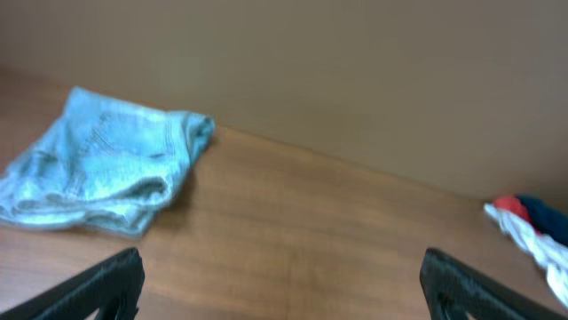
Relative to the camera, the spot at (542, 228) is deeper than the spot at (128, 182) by 29.3 centimeters.
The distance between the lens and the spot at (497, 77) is 53.4 centimeters.
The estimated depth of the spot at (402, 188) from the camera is 65.9 centimeters.
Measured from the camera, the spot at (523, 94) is 55.2 centimeters away.
